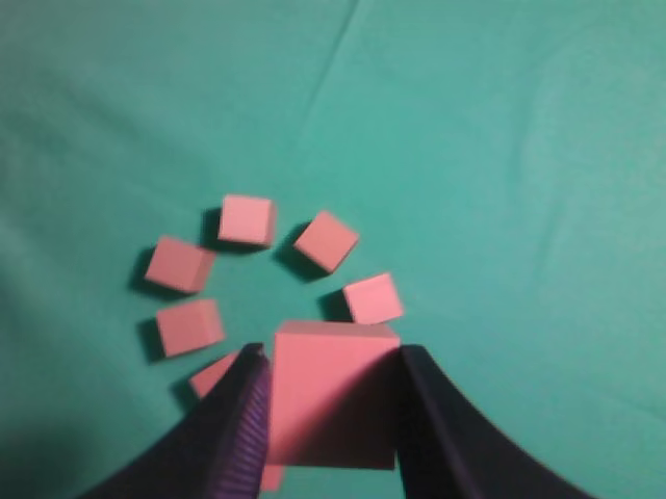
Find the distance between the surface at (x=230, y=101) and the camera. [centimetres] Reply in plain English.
About 37.9 centimeters.
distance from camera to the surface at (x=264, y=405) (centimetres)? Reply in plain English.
Close to 9.1 centimeters.
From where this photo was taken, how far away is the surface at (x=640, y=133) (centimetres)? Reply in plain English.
Its depth is about 36.0 centimeters.
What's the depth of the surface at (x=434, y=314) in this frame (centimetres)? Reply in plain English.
That's 34.9 centimeters.
